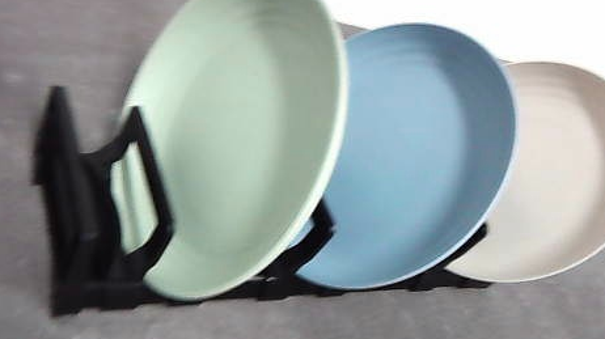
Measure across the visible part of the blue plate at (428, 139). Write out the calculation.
Real size ~ 18.3 cm
Edge pixels: (391, 283), (444, 28)
Size in pixels = sqrt((444 - 391)**2 + (283 - 28)**2) = 260 px
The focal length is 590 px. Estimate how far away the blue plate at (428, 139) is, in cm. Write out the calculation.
Distance from the camera = focal length * real size / size in pixels = 590 * 18.3 / 260 = 41.5 cm
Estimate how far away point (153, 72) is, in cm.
41.6
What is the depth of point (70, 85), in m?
0.50
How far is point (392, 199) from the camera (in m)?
0.43
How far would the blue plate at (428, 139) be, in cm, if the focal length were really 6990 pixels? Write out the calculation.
Distance from the camera = focal length * real size / size in pixels = 6990 * 18.3 / 260 = 492.0 cm
